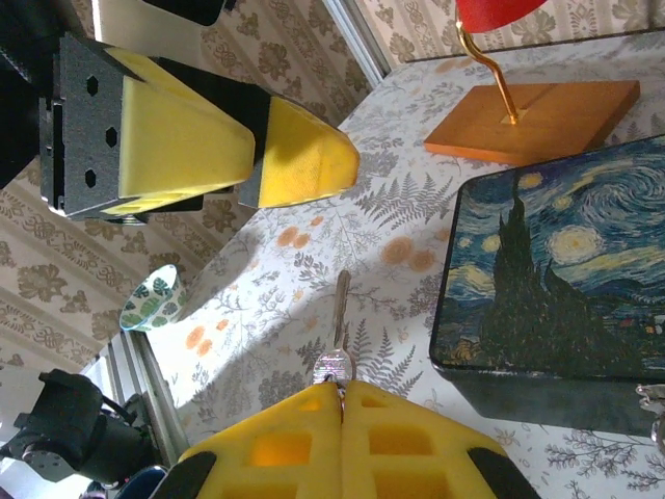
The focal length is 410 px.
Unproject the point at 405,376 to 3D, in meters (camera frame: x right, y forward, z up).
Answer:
(0.063, 0.362, -0.114)

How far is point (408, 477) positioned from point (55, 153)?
158 millimetres

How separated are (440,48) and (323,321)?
0.568 m

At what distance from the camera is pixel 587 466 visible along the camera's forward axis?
0.825 feet

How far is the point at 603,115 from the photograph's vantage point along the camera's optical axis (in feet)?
1.326

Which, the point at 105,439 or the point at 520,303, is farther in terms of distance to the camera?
the point at 105,439

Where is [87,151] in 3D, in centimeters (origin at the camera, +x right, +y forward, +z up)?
(-7.8, 12.6, 3.1)

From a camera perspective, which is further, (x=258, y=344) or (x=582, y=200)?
(x=258, y=344)

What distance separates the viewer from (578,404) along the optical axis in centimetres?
23.4

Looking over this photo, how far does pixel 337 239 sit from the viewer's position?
0.554 metres

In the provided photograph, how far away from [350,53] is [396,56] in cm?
9.7

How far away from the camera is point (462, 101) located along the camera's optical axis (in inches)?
22.33

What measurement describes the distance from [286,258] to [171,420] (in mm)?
258

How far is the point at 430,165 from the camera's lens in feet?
1.782

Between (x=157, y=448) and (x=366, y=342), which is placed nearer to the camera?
(x=366, y=342)

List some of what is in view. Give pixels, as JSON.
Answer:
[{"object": "silver key", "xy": [338, 317]}]

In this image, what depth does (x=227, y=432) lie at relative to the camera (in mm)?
70

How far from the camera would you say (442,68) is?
0.710 m
